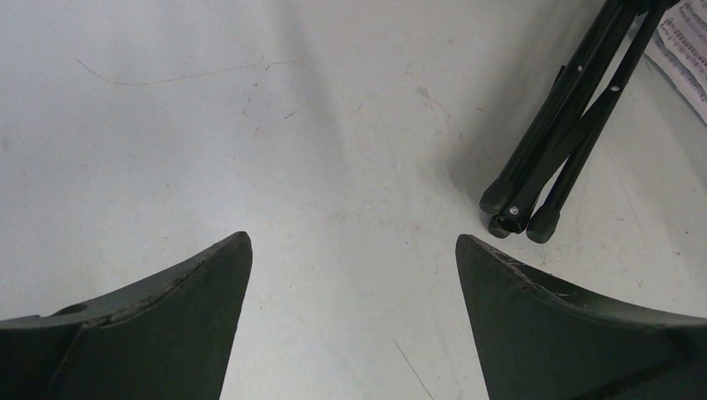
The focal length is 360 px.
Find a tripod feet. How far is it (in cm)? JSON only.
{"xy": [546, 218], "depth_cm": 25.7}
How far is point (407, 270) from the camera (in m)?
0.271
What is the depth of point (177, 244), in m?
0.243
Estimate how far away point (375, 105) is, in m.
0.308
